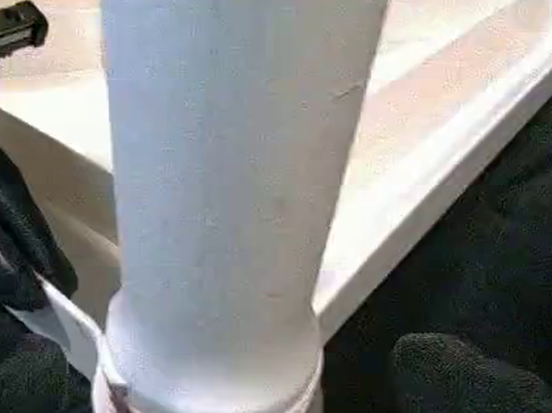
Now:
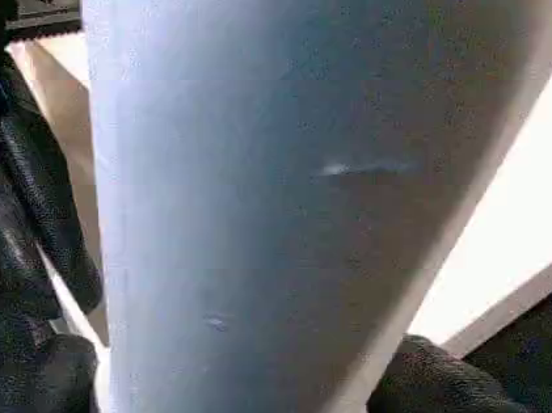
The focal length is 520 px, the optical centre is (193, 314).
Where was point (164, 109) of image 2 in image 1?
[146, 84]
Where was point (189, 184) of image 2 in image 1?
[168, 136]
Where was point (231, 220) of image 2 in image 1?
[200, 158]
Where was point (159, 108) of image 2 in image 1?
[142, 84]
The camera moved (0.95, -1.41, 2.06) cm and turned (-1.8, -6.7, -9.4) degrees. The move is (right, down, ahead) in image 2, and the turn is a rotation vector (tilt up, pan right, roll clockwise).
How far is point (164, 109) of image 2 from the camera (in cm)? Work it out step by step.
In image 1: (146, 84)
Lens distortion: small
Without the rotation = (146, 84) rotated by (1.8, 6.7, 9.4) degrees = (247, 64)
Parallax in x = 247 − 164 = 83 px
Pixels from centre = 247 − 193 = 54 px
Depth = (focal length × move right − pixels from centre × move ahead) ÷ parallax = (520 × 0.95 − 54 × 2.06) ÷ 83 = (494 − 111.24) ÷ 83 = 382.76 ÷ 83 = 4.6 cm
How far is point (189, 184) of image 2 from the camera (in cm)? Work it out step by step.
In image 1: (168, 136)
Lens distortion: small
Without the rotation = (168, 136) rotated by (1.8, 6.7, 9.4) degrees = (260, 120)
Parallax in x = 260 − 189 = 71 px
Pixels from centre = 260 − 193 = 67 px
Depth = (focal length × move right − pixels from centre × move ahead) ÷ parallax = (520 × 0.95 − 67 × 2.06) ÷ 71 = (494 − 138.02) ÷ 71 = 355.98 ÷ 71 = 5.0 cm
